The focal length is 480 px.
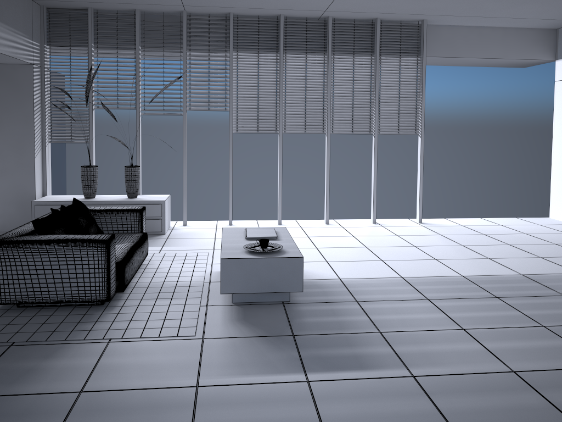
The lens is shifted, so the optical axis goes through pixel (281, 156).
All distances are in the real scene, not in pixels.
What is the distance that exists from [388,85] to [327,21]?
133 cm

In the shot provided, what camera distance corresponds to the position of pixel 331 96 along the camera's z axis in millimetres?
7220

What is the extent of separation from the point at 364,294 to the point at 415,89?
4140 millimetres

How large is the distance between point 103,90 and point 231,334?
473 cm

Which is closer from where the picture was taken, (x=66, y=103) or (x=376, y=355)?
(x=376, y=355)

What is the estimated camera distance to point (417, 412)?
93.8 inches

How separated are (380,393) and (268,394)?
0.59m

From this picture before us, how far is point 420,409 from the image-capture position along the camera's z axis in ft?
7.90

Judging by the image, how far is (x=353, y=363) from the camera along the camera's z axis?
9.45ft

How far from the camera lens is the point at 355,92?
7286 mm

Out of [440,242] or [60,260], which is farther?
[440,242]

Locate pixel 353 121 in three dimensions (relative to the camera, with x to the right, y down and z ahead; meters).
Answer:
(1.10, -0.53, 7.30)

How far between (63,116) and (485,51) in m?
6.46

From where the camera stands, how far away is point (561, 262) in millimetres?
5175

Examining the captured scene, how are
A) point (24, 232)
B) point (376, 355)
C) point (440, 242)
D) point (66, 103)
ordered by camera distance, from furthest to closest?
point (66, 103) > point (440, 242) > point (24, 232) > point (376, 355)

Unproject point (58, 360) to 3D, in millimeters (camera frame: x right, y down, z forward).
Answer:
(-1324, 1209, 2884)

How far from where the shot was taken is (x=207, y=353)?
2.99 meters

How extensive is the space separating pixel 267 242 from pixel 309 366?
4.25 ft

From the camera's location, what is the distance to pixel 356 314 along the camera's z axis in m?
3.66

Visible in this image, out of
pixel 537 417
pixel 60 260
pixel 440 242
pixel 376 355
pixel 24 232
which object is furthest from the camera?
pixel 440 242

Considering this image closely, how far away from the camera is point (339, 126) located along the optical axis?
7260 mm

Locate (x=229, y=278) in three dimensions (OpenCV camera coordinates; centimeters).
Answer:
(-40, 94, 375)

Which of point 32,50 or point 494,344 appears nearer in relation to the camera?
point 494,344
